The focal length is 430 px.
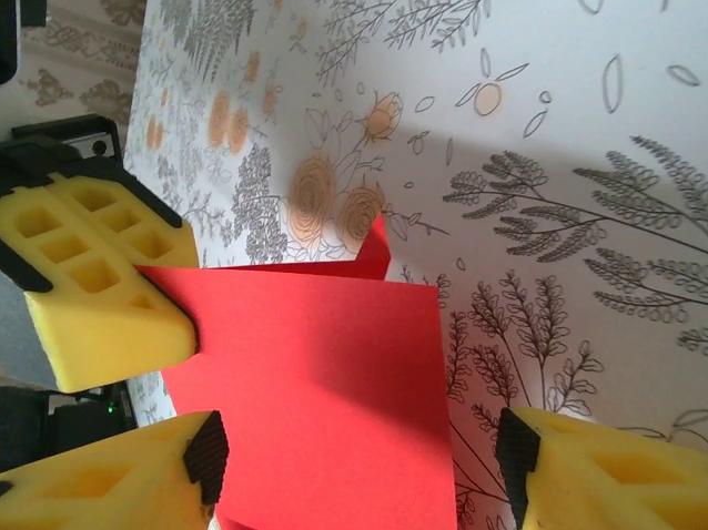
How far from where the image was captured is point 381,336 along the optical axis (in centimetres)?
9.1

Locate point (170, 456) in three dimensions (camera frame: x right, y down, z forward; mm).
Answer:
(-30, 31, 71)

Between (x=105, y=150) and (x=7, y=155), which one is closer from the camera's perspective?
(x=7, y=155)

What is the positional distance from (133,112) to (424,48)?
0.54m

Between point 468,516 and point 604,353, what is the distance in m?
0.06

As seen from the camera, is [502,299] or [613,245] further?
[502,299]

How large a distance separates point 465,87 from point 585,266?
0.218 ft

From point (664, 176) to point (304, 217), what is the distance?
0.475ft

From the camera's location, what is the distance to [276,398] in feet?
0.39

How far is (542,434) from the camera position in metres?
0.07

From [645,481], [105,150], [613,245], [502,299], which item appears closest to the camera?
[645,481]

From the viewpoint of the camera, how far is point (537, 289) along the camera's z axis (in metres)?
0.11

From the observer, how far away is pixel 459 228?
131 millimetres

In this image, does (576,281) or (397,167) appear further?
(397,167)

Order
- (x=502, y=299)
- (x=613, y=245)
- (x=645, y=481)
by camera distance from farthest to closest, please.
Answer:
(x=502, y=299) → (x=613, y=245) → (x=645, y=481)

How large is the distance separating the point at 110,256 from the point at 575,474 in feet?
0.39

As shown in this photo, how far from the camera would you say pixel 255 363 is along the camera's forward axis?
116mm

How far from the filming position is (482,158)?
126 millimetres

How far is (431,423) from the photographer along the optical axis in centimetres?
9.5

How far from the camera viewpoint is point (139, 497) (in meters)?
0.06

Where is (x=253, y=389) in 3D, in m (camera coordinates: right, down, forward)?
(-0.028, 0.035, 0.121)

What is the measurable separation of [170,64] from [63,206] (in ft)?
1.19

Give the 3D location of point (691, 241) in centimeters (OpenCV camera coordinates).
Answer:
(6.7, -0.5, 8.5)
